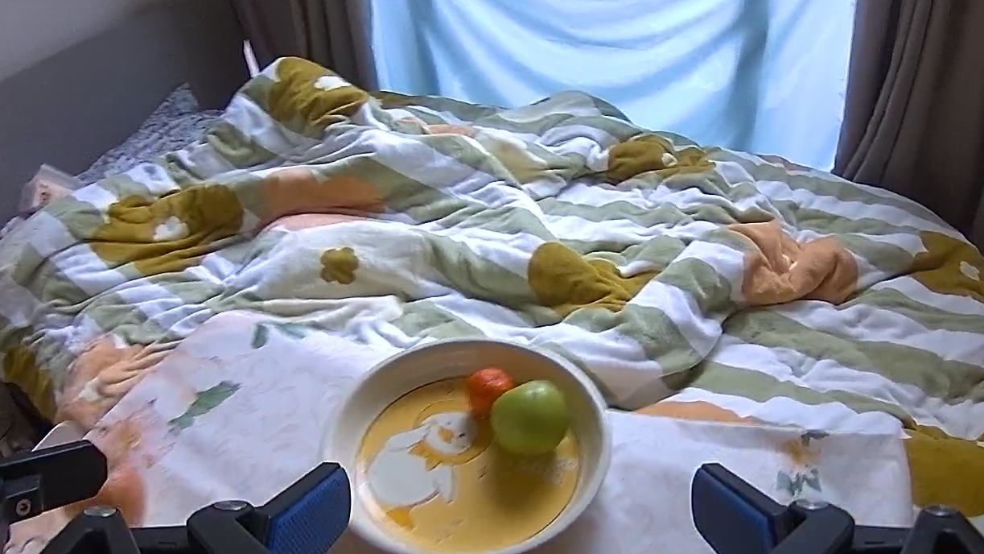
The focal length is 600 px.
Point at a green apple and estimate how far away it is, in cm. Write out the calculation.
Position in the image: (529, 417)
Edges: (493, 428), (566, 409)
Apparent size = √((566 - 493)² + (428 - 409)²) = 75 px
True size ≈ 5.0 cm
Distance from the camera = focal length × true size / apparent size = 600 × 5.0 / 75 = 40.0 cm
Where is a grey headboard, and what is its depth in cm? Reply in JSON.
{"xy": [67, 108], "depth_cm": 103.4}
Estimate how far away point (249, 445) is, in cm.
42.9
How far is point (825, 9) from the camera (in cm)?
112.8
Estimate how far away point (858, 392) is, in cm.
66.7
